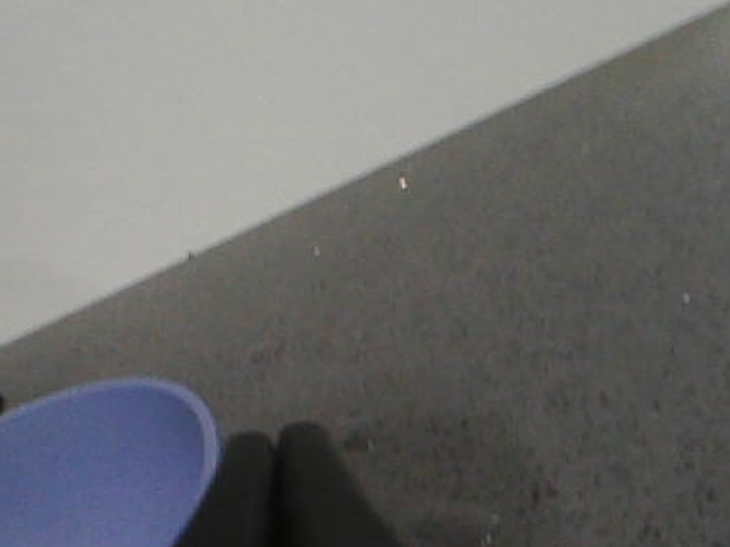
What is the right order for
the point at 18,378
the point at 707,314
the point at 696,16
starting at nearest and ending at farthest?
the point at 707,314, the point at 18,378, the point at 696,16

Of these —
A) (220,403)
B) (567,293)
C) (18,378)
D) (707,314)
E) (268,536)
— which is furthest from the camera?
(18,378)

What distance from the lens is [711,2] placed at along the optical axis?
58.0 centimetres

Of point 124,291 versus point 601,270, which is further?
point 124,291

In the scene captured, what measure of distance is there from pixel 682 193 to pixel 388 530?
0.32 meters

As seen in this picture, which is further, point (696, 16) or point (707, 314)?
point (696, 16)

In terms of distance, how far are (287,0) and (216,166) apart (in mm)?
109

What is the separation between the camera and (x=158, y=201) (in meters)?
0.58

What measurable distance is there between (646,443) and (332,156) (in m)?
0.36

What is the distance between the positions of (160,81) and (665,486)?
0.41 metres

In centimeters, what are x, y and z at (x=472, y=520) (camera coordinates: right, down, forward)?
(2.8, 6.6, 25.9)

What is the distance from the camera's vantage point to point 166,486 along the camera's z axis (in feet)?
0.83

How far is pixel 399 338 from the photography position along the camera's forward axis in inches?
14.65

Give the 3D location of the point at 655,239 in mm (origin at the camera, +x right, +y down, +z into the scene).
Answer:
(105, -12, 354)

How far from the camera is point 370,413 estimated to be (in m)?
0.33

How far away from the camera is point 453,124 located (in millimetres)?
591

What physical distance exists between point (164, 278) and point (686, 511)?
1.275 feet

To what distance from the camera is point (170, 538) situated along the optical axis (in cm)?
26.0

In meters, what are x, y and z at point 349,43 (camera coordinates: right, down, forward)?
(-0.009, -0.138, 0.564)

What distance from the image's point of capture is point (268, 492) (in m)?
0.10

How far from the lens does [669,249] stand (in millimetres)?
345

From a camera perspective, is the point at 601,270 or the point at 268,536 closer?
the point at 268,536

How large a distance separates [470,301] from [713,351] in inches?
4.29
